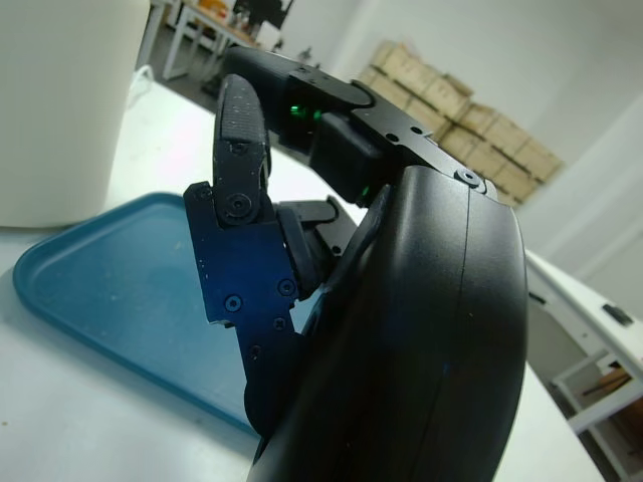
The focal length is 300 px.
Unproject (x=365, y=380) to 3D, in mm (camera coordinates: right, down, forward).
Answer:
(9, 26, 54)

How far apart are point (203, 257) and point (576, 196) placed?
3902mm

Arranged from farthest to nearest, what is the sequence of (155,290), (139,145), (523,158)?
(523,158), (139,145), (155,290)

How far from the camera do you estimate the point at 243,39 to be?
2552 mm

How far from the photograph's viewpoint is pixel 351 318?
0.060 metres

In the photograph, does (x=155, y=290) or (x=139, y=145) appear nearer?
(x=155, y=290)

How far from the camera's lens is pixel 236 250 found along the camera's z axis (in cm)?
7.7

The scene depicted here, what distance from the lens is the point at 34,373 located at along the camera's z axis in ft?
0.481

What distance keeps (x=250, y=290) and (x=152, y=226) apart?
219mm

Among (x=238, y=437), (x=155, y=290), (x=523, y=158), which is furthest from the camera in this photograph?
(x=523, y=158)

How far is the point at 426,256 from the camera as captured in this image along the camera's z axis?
0.063 meters

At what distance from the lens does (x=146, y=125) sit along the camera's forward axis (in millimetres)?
402

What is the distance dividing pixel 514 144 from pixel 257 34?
258.9 centimetres

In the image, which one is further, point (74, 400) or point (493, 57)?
point (493, 57)

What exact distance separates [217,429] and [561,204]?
3862 millimetres

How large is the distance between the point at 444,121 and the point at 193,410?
339.8 centimetres

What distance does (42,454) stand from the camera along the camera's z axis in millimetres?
126

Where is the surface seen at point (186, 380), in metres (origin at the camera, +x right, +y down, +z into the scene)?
(-0.075, 0.085, 0.179)

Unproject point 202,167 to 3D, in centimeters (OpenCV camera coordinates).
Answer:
(-14.3, -9.1, 39.2)

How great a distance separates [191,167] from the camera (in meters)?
0.378

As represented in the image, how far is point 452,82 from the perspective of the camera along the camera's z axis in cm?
289.6

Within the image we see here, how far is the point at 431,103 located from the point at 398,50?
1.916ft

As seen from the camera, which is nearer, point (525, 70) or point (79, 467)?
point (79, 467)
